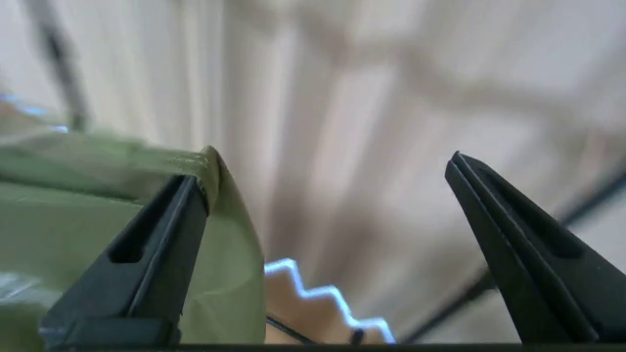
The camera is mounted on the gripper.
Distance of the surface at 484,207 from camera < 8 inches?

yep

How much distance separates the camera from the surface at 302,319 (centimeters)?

The surface at 302,319 sits about 100 centimeters away.

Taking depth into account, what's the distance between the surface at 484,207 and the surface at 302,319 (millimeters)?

Around 959 millimeters.

